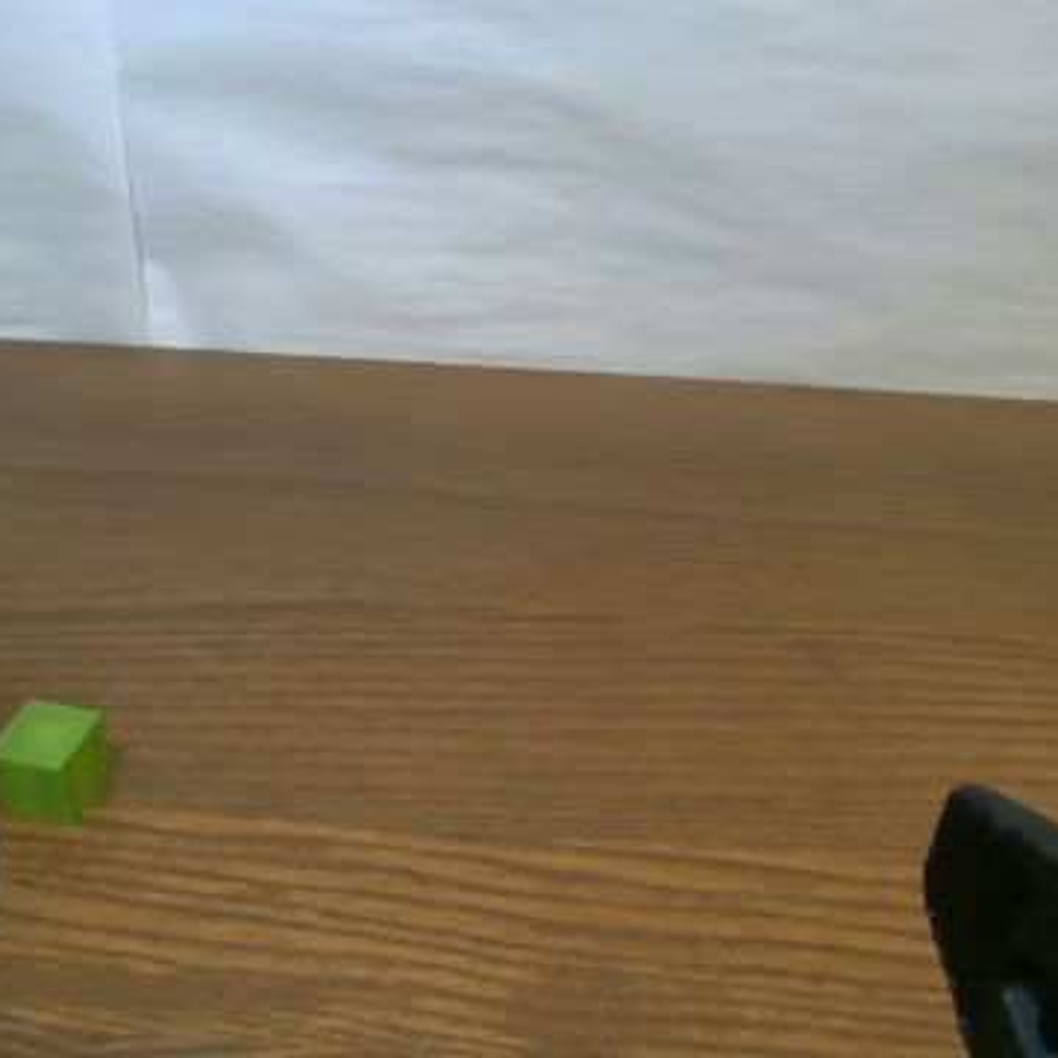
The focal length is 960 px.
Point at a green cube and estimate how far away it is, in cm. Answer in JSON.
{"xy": [51, 753], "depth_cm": 29.9}
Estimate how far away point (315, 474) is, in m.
0.504
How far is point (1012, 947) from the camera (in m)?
0.084
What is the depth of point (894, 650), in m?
0.402
